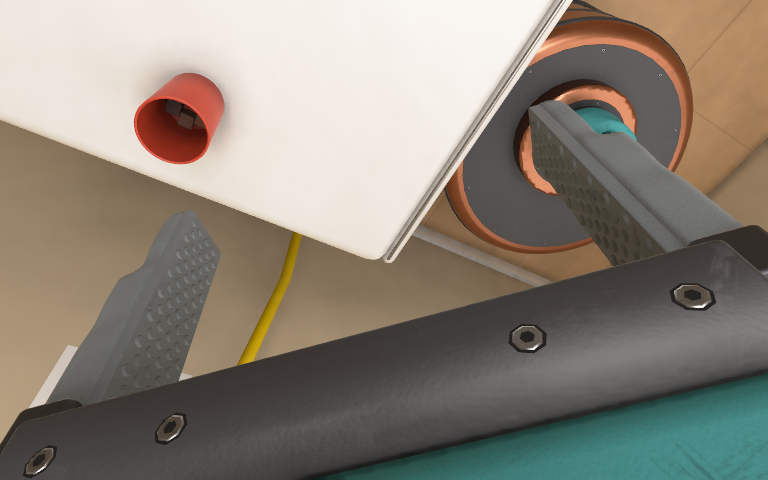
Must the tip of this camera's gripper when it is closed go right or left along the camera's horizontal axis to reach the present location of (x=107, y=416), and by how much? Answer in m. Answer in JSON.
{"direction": "left", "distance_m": 0.035}

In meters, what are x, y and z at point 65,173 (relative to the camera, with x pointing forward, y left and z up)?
(1.017, 0.705, 0.147)

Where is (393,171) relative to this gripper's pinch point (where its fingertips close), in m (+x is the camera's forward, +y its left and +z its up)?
(0.442, -0.019, 0.071)

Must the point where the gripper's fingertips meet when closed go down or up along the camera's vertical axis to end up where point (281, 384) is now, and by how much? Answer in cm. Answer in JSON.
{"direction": "down", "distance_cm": 3.8}

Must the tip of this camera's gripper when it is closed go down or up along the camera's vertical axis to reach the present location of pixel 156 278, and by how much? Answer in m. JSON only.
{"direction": "down", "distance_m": 0.028}

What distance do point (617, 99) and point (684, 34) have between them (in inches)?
26.27

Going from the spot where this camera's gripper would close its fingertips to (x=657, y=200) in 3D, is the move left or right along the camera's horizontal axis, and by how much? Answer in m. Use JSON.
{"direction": "right", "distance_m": 0.061}

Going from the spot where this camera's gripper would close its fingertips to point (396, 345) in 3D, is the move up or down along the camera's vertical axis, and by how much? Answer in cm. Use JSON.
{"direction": "down", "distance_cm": 3.3}

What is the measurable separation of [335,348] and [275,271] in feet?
3.55

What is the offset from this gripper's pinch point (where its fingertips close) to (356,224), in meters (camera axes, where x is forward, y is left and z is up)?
(0.485, 0.031, 0.004)

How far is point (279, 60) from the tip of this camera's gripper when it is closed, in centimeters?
40.9

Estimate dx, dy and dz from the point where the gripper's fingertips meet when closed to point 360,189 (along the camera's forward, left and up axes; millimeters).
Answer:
(454, 24, 49)

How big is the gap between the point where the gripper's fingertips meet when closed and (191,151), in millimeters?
394

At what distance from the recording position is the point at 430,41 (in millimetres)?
505

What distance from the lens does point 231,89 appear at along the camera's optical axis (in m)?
0.52

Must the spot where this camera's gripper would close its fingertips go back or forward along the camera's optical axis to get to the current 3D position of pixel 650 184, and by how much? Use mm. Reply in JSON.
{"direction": "back", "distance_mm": 57}

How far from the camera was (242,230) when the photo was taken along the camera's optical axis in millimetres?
1174

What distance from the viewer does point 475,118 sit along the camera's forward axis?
573 millimetres

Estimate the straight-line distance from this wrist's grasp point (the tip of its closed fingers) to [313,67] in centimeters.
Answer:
40.6

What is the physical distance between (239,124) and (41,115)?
0.22m
